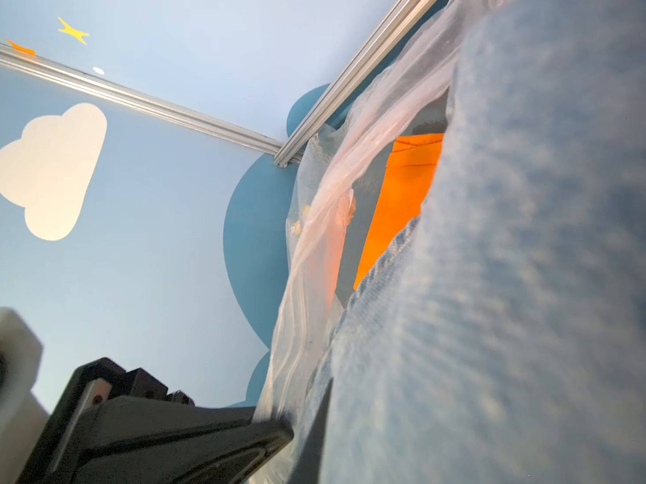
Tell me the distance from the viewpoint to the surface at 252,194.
86.6cm.

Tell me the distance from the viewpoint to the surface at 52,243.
69.5cm.

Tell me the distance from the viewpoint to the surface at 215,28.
51.6cm.

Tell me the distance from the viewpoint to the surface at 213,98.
70.2cm.

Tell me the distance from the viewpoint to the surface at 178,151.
79.5cm.

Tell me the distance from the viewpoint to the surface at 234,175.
84.8cm.

